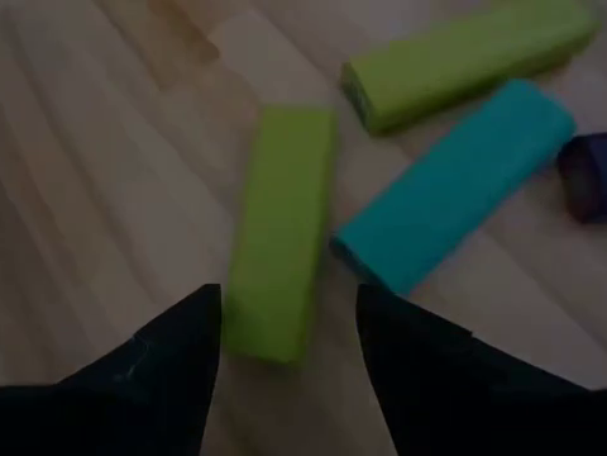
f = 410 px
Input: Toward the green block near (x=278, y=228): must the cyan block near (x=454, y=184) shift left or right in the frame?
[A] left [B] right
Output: A
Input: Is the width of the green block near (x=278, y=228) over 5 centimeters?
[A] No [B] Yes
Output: A
